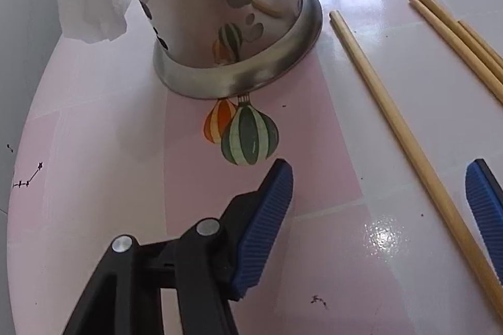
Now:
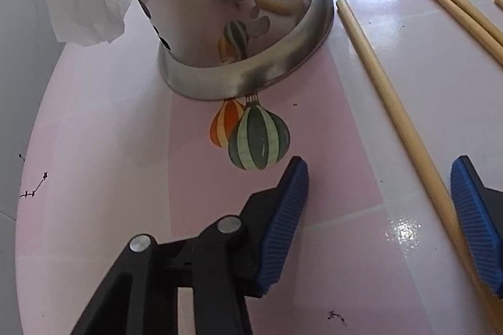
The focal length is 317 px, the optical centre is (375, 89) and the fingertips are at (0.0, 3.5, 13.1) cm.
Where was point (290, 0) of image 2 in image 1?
[282, 7]
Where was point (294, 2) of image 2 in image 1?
[286, 10]
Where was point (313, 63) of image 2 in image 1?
[301, 68]
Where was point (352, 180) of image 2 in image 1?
[336, 177]
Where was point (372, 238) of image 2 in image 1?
[353, 229]
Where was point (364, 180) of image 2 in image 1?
[347, 177]
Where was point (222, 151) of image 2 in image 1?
[215, 147]
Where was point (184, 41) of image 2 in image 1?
[181, 42]
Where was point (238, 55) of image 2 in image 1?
[231, 57]
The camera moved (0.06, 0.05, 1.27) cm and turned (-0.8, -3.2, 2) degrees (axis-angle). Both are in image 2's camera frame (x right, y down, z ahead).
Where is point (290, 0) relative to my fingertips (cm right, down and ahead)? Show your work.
In image 1: (282, 7)
Lens distortion: small
Without the rotation = (282, 7) rotated by (0.8, 3.2, -2) degrees = (298, 6)
Parallax in x = 298 − 290 = 8 px, too small to triangulate
Depth ≈ 15.0 cm
Right of the camera ≈ -4.3 cm
Down from the camera ≈ -4.4 cm
Offset = (right, down, depth) − fingertips = (-4.3, -4.4, 15.0) − (0.0, 3.5, 13.1) = (-4.3, -7.9, 1.9) cm
Would the fingertips close on that exact spot? no
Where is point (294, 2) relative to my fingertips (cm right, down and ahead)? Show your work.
In image 1: (286, 10)
Lens distortion: small
Without the rotation = (286, 10) rotated by (0.8, 3.2, -2) degrees = (302, 9)
Parallax in x = 302 − 294 = 8 px, too small to triangulate
Depth ≈ 15.5 cm
Right of the camera ≈ -4.1 cm
Down from the camera ≈ -4.5 cm
Offset = (right, down, depth) − fingertips = (-4.1, -4.5, 15.5) − (0.0, 3.5, 13.1) = (-4.1, -8.0, 2.4) cm
Would the fingertips close on that exact spot? no
